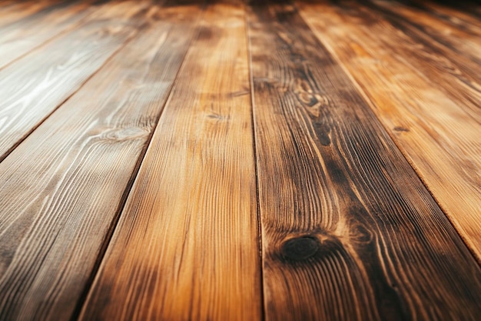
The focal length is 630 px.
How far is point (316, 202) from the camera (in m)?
0.46
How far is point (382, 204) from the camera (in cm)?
45.4
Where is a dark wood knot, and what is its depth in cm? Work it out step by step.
Location: (300, 248)
Edge pixels: (282, 252), (320, 243)
Apparent size = sqrt((320 - 282)^2 + (252 - 243)^2) = 39 px
True size: about 2.5 cm
Distance = focal length * true size / apparent size = 630 * 2.5 / 39 = 40.4 cm
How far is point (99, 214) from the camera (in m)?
0.44
